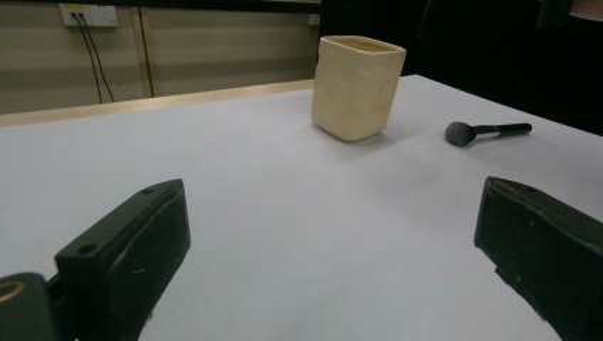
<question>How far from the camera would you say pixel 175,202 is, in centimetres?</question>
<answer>8.3 cm</answer>
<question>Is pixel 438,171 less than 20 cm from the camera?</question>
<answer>no</answer>
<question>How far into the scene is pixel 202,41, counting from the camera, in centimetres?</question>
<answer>145.3 cm</answer>
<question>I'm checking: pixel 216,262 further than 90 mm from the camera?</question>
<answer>yes</answer>
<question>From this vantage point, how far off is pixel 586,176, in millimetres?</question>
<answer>371 mm</answer>
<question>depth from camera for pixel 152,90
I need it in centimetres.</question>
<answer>142.7 cm</answer>
